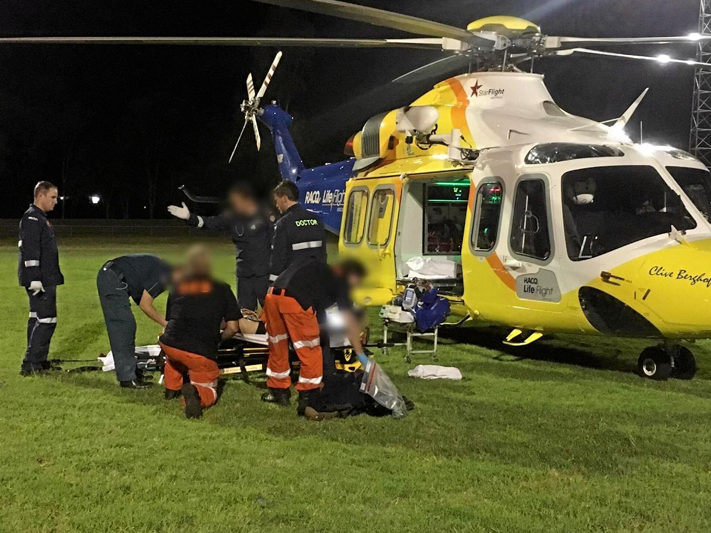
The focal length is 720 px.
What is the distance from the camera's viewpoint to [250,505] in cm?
442

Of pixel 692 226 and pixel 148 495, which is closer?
pixel 148 495

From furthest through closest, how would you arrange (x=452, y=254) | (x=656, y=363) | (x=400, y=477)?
(x=452, y=254), (x=656, y=363), (x=400, y=477)

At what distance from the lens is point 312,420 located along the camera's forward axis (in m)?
6.21

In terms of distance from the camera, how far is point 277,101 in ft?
158

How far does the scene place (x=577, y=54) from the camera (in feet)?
31.8

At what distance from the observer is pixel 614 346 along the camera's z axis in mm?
9941

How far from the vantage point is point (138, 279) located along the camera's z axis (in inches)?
285

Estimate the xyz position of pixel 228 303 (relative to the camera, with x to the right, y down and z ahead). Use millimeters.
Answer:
(-1140, 334, 6564)

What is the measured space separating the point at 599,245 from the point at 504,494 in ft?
11.4

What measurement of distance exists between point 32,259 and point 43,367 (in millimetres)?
1248

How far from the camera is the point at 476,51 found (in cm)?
967

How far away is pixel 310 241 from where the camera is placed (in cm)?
653

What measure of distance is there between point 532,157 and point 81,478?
562 centimetres

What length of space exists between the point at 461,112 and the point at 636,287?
3.55 metres

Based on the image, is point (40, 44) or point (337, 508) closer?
point (337, 508)

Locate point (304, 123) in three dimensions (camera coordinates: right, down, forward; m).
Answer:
(-3.38, -9.64, 49.36)

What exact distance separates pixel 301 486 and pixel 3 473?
208cm

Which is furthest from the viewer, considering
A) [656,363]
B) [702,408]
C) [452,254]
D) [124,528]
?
[452,254]

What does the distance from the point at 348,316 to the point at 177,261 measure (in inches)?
63.6

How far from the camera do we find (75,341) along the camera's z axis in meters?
10.3

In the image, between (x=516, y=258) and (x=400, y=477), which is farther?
(x=516, y=258)

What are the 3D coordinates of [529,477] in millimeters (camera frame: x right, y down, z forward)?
(1198, 1448, 4895)
